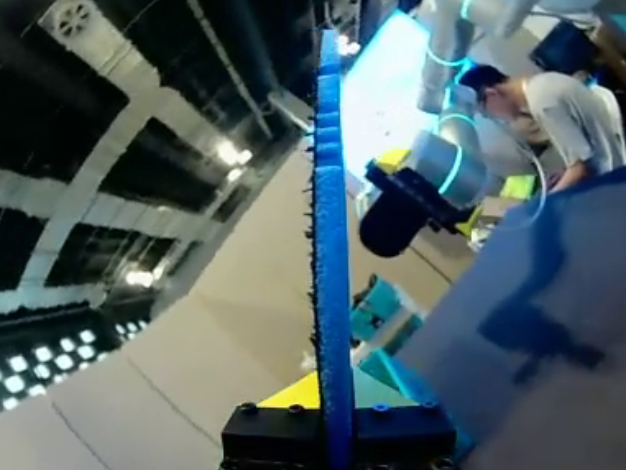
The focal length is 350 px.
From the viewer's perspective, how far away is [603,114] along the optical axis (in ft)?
2.737

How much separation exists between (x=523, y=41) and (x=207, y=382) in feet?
12.487

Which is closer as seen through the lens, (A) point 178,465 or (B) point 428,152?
(B) point 428,152

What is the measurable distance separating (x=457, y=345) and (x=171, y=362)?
2.261 meters

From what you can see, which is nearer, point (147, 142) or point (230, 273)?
point (230, 273)

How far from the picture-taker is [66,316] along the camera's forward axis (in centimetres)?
525.7

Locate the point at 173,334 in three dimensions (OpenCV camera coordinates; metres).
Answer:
(-1.108, 0.772, 2.503)

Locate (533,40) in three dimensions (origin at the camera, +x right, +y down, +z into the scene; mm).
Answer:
(1893, -1740, 2251)

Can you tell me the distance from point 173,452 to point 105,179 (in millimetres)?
4006

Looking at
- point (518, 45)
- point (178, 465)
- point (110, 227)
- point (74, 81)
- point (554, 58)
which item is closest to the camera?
point (178, 465)

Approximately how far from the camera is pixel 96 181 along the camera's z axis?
4.190 meters

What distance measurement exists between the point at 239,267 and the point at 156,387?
3.735 ft

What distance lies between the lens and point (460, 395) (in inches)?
21.91

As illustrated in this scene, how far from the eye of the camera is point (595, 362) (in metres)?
0.310

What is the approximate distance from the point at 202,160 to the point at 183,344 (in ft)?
13.307

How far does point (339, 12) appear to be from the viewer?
17.441 feet

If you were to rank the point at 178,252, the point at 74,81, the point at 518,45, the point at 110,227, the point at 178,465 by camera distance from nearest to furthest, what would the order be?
1. the point at 178,465
2. the point at 518,45
3. the point at 74,81
4. the point at 110,227
5. the point at 178,252

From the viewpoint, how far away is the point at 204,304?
2.802 meters

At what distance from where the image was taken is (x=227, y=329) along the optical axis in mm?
2773

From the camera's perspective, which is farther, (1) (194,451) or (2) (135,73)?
(2) (135,73)

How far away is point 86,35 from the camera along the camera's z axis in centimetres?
269.8

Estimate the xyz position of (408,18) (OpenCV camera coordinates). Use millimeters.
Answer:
(543, -1300, 1736)

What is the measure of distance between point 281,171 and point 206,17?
116.10 inches
